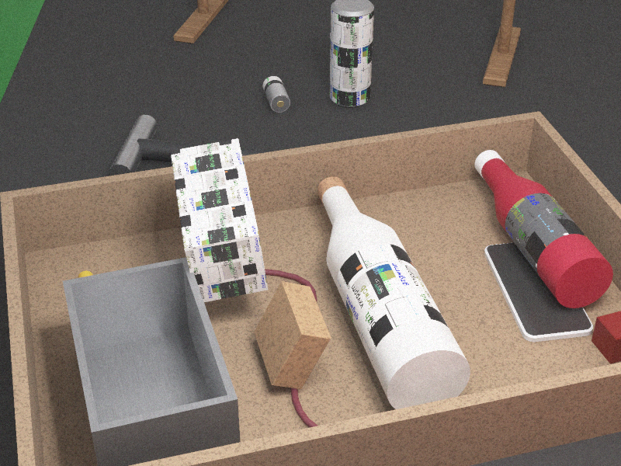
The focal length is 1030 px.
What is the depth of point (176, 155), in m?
0.994
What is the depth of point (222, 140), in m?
1.271
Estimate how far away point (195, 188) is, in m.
0.960
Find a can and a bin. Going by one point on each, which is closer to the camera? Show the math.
Can: at (351, 52), depth ≈ 127.9 cm
Bin: at (150, 364), depth ≈ 95.6 cm
Compare the depths: 95.6 < 127.9
Closer to the camera: bin
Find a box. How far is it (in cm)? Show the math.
Pixel: (218, 220)
Opposite edges: (203, 145), (231, 296)
Size in the image = sqrt((231 - 203)^2 + (296 - 145)^2) = 154 px
True size ≈ 15.0 cm
Depth = focal length * true size / size in the image = 1030 * 15.0 / 154 = 100.3 cm
